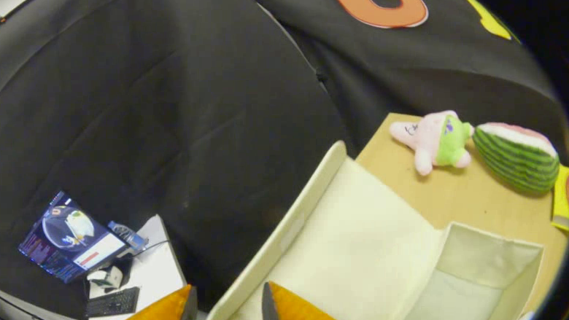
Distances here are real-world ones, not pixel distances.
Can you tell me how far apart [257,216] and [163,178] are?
0.491m

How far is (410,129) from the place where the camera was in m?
0.612

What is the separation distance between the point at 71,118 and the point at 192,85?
468mm

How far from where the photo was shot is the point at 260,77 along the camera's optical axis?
2.866 feet

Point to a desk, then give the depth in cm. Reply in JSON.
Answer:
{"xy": [149, 271], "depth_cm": 66.8}

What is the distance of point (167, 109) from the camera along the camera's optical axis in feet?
2.561

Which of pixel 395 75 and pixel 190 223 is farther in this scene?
pixel 190 223

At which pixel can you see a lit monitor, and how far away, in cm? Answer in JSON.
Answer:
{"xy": [71, 238], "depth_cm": 53.9}

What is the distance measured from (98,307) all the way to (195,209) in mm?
696

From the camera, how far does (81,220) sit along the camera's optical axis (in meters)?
0.543

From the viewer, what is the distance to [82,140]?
63.6 centimetres

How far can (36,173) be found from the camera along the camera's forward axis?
21.08 inches

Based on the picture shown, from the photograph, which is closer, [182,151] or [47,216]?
[47,216]

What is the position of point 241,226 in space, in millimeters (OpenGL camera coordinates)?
(-201, -367, -1103)

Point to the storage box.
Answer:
(474,293)

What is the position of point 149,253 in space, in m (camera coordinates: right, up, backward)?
(-0.518, -0.411, -0.757)

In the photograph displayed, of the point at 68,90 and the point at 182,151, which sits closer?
the point at 68,90

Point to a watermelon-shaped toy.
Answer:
(516,157)

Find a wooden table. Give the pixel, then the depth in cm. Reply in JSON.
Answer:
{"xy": [434, 194], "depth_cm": 47.9}

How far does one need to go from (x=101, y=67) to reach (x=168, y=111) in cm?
33.0

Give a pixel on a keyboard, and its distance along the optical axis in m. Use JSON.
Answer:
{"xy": [111, 302], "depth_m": 0.569}

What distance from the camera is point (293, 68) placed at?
0.910 m

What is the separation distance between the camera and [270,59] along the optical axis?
2.824 feet
